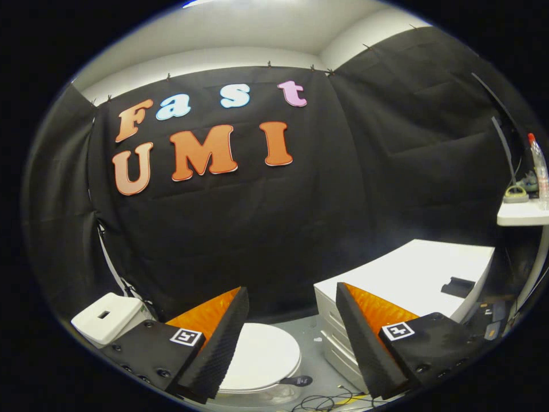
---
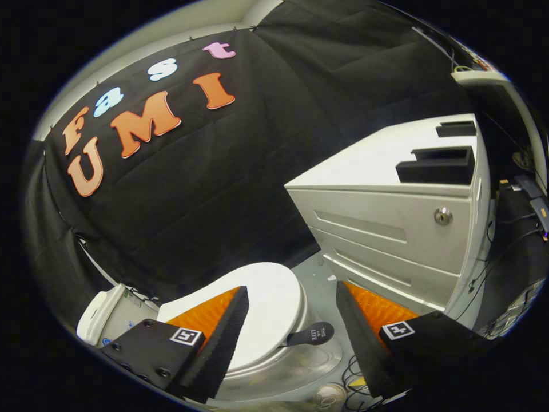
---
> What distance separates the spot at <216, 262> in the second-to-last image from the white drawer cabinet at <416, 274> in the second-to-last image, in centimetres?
Approximately 98.5cm
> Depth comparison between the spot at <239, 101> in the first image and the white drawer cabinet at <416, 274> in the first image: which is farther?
The spot at <239, 101> in the first image
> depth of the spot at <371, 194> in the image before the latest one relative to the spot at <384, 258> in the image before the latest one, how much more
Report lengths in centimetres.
Approximately 59.9cm
